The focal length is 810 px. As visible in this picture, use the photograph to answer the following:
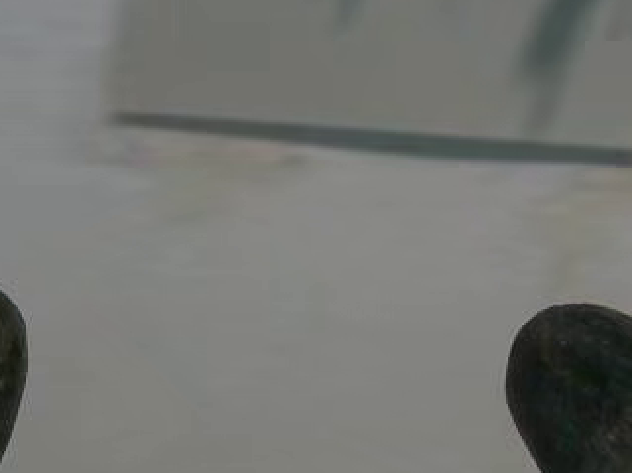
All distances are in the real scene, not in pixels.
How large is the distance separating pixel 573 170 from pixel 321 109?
150 millimetres

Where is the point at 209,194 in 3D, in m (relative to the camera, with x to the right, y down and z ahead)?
(-0.053, -0.021, 0.401)

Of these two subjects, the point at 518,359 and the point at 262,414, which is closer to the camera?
the point at 518,359

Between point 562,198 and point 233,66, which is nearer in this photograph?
point 233,66

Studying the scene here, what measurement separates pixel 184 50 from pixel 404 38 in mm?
105

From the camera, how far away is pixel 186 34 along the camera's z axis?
0.364 metres

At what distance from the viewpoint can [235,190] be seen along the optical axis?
1.326 ft

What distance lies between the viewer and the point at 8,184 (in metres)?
0.369

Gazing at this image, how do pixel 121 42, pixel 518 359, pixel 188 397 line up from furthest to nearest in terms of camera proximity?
pixel 188 397, pixel 121 42, pixel 518 359

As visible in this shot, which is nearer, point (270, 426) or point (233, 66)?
point (233, 66)

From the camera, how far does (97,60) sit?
35.8 centimetres

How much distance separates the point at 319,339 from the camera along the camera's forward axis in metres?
0.456

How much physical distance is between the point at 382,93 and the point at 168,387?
0.194m

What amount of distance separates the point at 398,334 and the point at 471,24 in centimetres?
17.4

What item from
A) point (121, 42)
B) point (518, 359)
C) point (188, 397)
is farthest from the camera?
point (188, 397)

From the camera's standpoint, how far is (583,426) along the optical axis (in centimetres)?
9.1

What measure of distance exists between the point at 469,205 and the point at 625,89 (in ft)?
0.320

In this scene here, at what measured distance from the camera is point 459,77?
41.0 centimetres

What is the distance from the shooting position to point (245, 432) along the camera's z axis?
0.466 m

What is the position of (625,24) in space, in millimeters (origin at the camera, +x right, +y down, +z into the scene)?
(152, -105, 425)

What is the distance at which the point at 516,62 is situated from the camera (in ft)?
1.364

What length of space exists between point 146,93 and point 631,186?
275 millimetres

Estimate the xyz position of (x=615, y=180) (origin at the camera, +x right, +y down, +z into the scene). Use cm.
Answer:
(16.3, -3.1, 46.7)
